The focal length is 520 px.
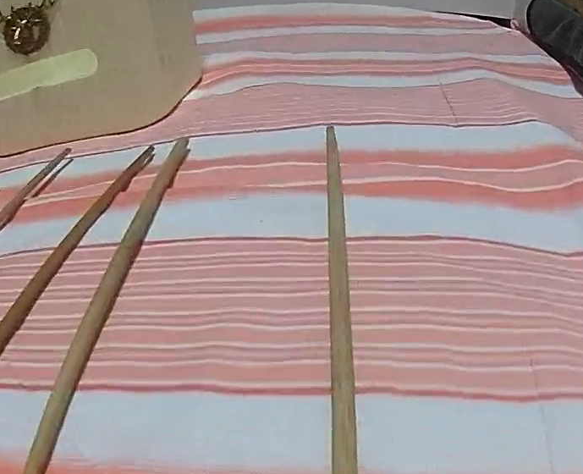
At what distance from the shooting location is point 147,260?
8.37 inches

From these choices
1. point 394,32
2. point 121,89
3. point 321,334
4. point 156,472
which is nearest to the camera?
point 156,472

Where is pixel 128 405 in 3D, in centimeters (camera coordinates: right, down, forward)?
(-5.2, 5.0, 15.1)

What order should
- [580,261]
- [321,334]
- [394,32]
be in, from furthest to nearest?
[394,32] > [580,261] > [321,334]

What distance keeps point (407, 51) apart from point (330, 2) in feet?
0.703

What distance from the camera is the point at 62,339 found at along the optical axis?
180 mm

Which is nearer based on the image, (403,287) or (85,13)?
(403,287)

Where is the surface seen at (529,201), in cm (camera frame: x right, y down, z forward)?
(10.6, -2.1, 22.1)

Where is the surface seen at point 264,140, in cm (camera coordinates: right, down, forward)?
(-1.6, -5.5, 29.3)

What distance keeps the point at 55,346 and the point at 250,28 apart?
1.561 feet

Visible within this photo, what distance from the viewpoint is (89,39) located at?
0.309 metres

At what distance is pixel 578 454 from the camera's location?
117 millimetres

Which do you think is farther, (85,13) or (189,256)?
(85,13)

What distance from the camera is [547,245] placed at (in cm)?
19.6

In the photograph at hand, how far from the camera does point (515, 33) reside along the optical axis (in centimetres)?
50.3

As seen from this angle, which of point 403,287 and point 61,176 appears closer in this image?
point 403,287

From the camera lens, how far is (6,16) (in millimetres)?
295

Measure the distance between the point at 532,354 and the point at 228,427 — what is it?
0.319 ft

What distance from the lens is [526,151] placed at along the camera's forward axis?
255 millimetres

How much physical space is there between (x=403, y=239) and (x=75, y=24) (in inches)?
10.02

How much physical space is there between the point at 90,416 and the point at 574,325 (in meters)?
0.163

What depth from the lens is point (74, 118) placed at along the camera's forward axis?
0.342 m

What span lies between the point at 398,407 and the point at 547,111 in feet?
0.825
